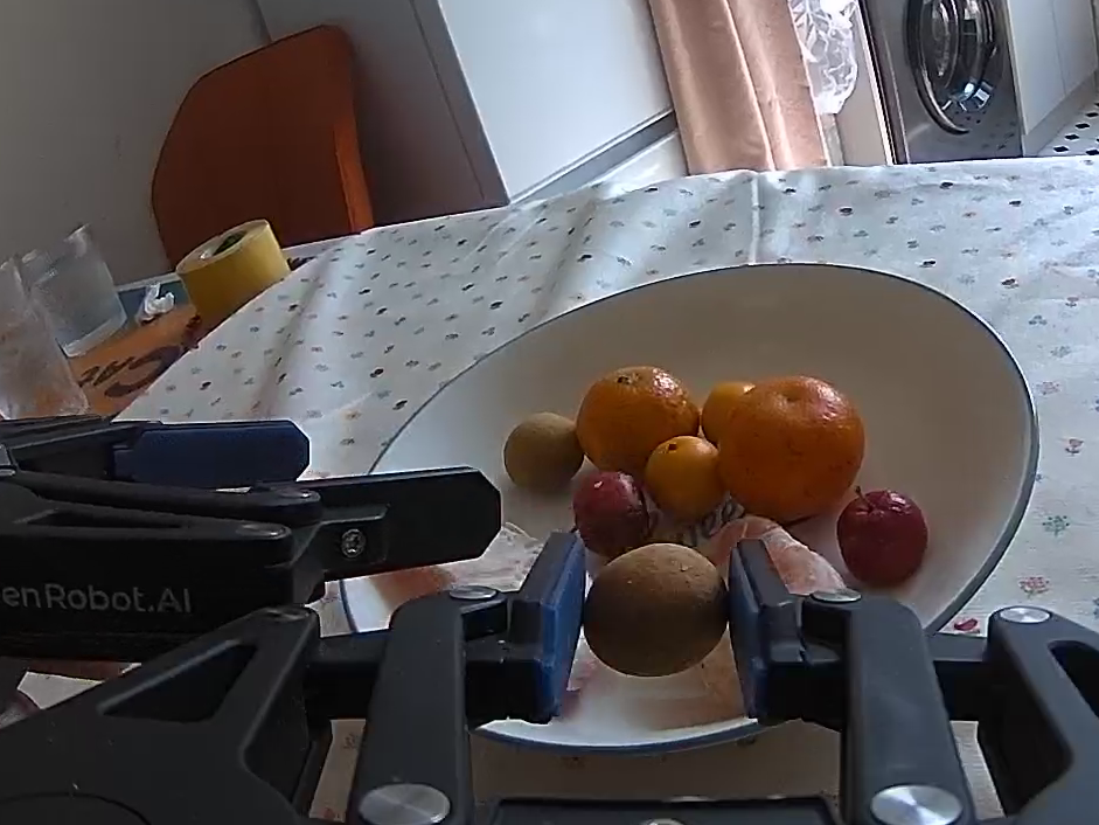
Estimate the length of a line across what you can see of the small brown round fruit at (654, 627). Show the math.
Actual size ≈ 2.0 cm
Edge pixels: (654, 543), (654, 676)
Size in the image = 676 - 543 = 133 px
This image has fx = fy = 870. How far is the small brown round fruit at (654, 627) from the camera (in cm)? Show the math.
Distance = focal length · actual size / size in the image = 870 · 2.0 / 133 = 13.1 cm
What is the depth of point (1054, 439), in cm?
25.9
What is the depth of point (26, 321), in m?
0.471
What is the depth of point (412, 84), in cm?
108.4
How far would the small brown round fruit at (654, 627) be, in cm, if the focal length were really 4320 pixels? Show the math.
Distance = focal length · actual size / size in the image = 4320 · 2.0 / 133 = 65.0 cm
